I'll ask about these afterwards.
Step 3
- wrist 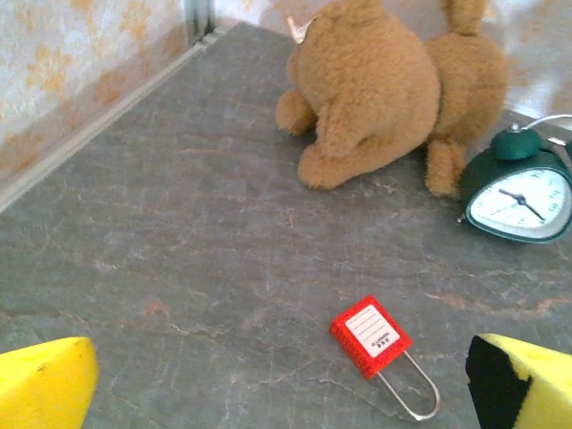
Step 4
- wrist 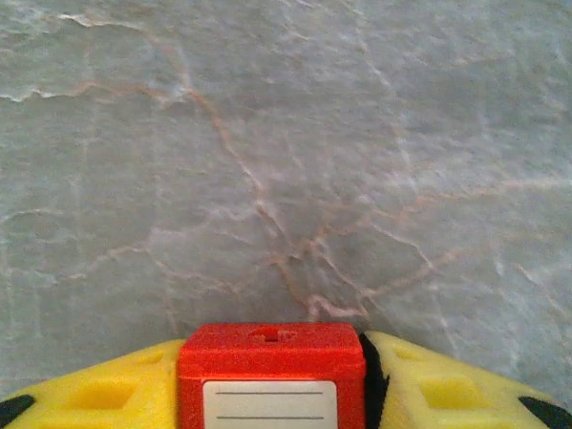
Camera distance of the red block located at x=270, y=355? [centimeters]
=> About 7.6 cm from the camera.
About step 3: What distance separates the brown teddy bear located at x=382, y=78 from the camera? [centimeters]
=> Maybe 29.2 cm.
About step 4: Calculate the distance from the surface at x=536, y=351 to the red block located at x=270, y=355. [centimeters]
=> It comes to 6.6 cm.
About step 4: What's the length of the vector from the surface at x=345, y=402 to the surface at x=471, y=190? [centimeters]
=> ~5.9 cm
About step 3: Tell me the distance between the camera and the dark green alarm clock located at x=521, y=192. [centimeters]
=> 32.1 cm from the camera.
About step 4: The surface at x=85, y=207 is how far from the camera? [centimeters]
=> It's about 9.8 cm away.
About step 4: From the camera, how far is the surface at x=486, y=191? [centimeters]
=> 9.4 cm, roughly.
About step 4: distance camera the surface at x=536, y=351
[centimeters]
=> Looks like 9.2 cm.
